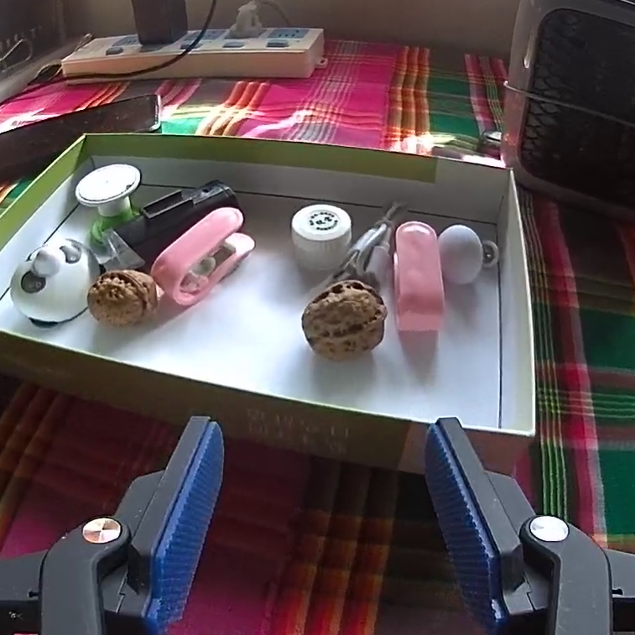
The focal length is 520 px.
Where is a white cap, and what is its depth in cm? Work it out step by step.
Location: (321, 233)
Edge pixels: (321, 203), (321, 272)
Size in the image = 272 - 203 = 69 px
Actual size ~ 3.2 cm
Depth = focal length * actual size / size in the image = 520 * 3.2 / 69 = 24.1 cm
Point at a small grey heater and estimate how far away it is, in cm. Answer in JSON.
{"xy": [616, 107], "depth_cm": 21.9}
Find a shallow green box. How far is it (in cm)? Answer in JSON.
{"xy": [239, 401], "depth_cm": 15.5}
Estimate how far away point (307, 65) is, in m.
0.403
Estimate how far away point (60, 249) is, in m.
0.214
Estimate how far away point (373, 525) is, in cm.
15.5
